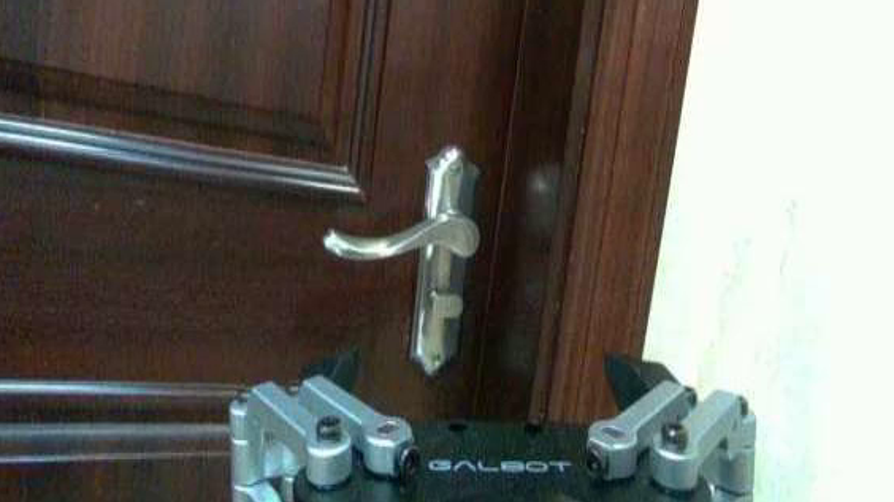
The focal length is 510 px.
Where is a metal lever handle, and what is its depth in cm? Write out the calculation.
Location: (447, 230)
Endpoints: (324, 239), (477, 234)
Span in the image = sqrt((477 - 324)**2 + (239 - 234)**2) = 153 px
True span ~ 11.4 cm
Depth = focal length * true span / span in the image = 510 * 11.4 / 153 = 38.0 cm
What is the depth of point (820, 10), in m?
0.412
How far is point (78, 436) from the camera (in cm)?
36.4
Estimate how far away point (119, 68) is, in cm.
34.8
